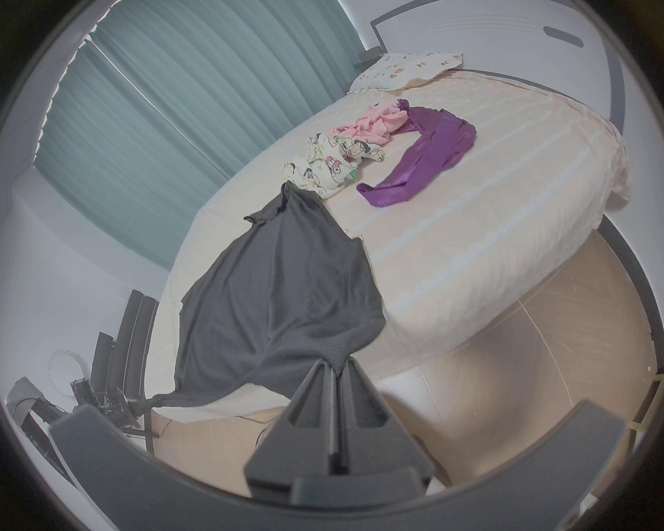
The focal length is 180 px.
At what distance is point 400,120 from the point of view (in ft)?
1.18

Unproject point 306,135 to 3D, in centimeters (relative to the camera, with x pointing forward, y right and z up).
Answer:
(77.9, -12.6, 66.1)

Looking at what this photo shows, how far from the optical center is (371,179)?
1.160ft

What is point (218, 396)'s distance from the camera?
277 mm

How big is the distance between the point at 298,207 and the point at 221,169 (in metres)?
1.59

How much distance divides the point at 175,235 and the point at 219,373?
2.33m

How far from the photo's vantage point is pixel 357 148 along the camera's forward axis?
1.125 feet

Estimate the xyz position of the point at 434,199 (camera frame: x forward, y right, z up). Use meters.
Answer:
(0.253, 0.165, 0.107)

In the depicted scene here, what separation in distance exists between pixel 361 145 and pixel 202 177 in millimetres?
1789

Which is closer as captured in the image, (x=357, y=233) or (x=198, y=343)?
(x=357, y=233)

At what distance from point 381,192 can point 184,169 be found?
1.96 m

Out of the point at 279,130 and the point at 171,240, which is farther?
the point at 171,240

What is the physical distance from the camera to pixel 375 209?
0.31 m

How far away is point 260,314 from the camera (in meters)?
0.30

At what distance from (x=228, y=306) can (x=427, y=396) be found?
2.010ft

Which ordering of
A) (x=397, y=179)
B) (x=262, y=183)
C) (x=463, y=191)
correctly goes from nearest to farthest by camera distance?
1. (x=463, y=191)
2. (x=397, y=179)
3. (x=262, y=183)

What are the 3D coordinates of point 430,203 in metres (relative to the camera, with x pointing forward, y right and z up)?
(0.254, 0.157, 0.100)

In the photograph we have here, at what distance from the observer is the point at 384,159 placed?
1.206 ft

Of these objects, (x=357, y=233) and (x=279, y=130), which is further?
(x=279, y=130)

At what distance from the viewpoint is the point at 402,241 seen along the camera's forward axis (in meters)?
0.25

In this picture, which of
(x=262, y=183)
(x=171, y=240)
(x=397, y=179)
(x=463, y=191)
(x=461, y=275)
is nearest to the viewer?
(x=461, y=275)

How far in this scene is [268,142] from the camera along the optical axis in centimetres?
135.8

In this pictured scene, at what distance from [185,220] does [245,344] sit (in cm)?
216.1
